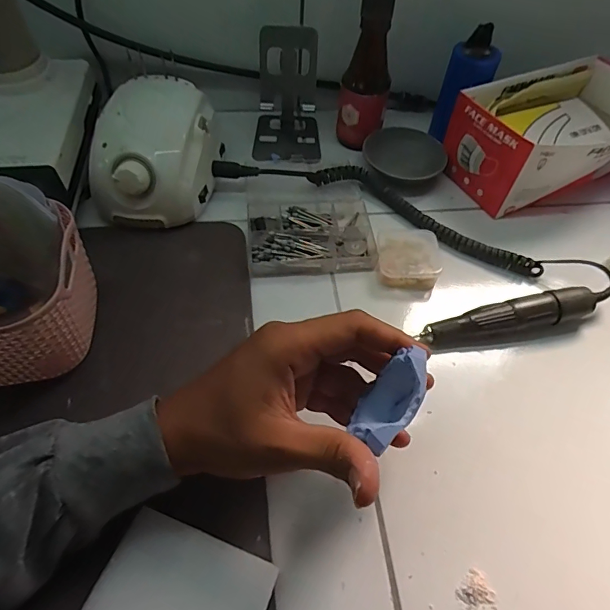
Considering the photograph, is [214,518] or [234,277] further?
[234,277]

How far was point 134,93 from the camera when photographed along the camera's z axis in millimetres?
425

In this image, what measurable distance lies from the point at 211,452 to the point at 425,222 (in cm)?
30.4

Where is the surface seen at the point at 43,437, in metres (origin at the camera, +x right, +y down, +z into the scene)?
(-0.148, 0.075, 0.253)

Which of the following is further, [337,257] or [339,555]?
[337,257]

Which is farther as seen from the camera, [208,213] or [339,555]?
[208,213]

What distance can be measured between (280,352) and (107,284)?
213 mm

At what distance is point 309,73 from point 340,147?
0.281 feet

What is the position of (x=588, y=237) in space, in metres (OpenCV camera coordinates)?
(0.300, -0.072, 0.475)

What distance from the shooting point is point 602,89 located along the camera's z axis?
51.9 cm

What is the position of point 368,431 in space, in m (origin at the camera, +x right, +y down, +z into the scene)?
(0.033, 0.065, 0.231)

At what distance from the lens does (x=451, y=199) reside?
0.482 meters

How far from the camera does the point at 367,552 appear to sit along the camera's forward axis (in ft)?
0.926

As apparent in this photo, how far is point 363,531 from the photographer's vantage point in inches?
11.36

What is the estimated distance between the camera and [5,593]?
0.748ft

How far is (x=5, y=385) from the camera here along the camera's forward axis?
320 millimetres

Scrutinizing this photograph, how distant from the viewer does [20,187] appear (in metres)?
0.299

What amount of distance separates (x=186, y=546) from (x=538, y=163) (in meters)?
0.424

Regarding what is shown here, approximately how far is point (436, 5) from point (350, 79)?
0.193 metres

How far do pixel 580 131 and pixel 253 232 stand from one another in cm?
37.5

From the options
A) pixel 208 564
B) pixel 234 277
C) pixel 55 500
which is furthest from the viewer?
pixel 234 277

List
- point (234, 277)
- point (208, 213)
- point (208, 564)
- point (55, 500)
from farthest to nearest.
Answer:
1. point (208, 213)
2. point (234, 277)
3. point (208, 564)
4. point (55, 500)

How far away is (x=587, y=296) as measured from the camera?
1.226ft
